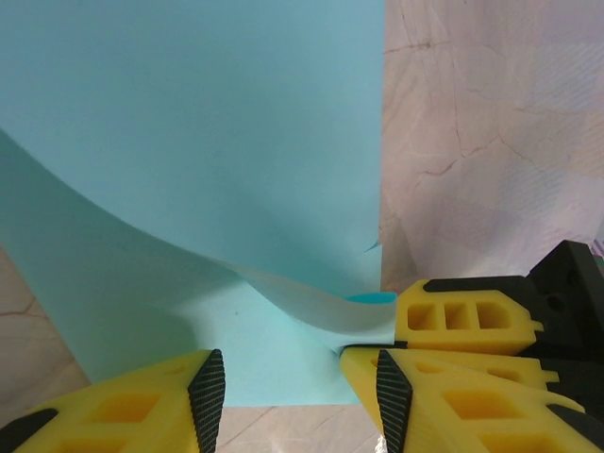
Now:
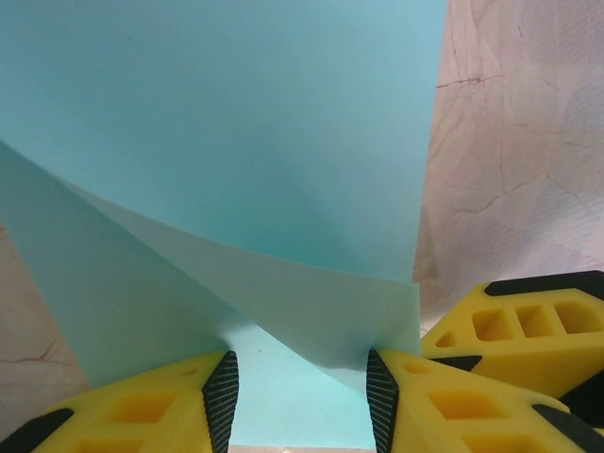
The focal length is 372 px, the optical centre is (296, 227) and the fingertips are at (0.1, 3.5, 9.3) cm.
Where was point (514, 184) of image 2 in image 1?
[471, 148]
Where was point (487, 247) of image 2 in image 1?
[450, 210]
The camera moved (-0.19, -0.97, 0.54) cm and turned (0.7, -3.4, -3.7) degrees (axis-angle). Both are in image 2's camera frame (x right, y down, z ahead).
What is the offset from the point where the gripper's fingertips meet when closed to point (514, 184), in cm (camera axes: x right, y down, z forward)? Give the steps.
In image 1: (471, 148)
Lens distortion: small
Corrected for the turn = (471, 148) rotated by (-0.7, 3.4, 3.7) degrees = (503, 163)
Parallax in y = 163 − 184 = -21 px
Pixels from centre = 163 − 227 = -64 px
Depth = (focal length × move down − pixels from centre × move ahead) ÷ parallax = (372 × (-0.97) − (-64) × 0.54) ÷ (-21) = (-360.84 − (-34.56)) ÷ (-21) = -326.28 ÷ (-21) = 15.5 cm
Right of the camera = (x − centre x) × depth ÷ focal length = (514 − 296) × 15.5 ÷ 372 = 9.1 cm
Down from the camera = (y − centre y) × depth ÷ focal length = (184 − 227) × 15.5 ÷ 372 = -1.8 cm
From the fingertips = (right, down, depth) − fingertips = (9.1, -1.8, 15.5) − (0.1, 3.5, 9.3) = (9.0, -5.3, 6.2) cm
If I closed now, would that point be between the fingertips? no
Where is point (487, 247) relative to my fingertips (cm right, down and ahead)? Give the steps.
In image 1: (450, 210)
Lens distortion: small
Corrected for the turn = (450, 210) rotated by (-0.7, 3.4, 3.7) degrees = (477, 225)
Parallax in y = 225 − 247 = -22 px
Pixels from centre = 225 − 227 = -2 px
Depth = (focal length × move down − pixels from centre × move ahead) ÷ parallax = (372 × (-0.97) − (-2) × 0.54) ÷ (-22) = (-360.84 − (-1.08)) ÷ (-22) = -359.76 ÷ (-22) = 16.4 cm
Right of the camera = (x − centre x) × depth ÷ focal length = (487 − 296) × 16.4 ÷ 372 = 8.4 cm
Down from the camera = (y − centre y) × depth ÷ focal length = (247 − 227) × 16.4 ÷ 372 = 0.9 cm
From the fingertips = (right, down, depth) − fingertips = (8.4, 0.9, 16.4) − (0.1, 3.5, 9.3) = (8.3, -2.6, 7.1) cm
If I closed now, would that point be between the fingertips? no
